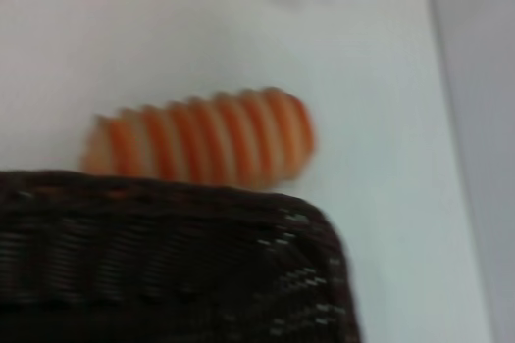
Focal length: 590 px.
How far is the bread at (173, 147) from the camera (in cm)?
37.4
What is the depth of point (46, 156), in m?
0.33
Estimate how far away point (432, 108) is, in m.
0.51
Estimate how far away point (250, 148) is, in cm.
36.6
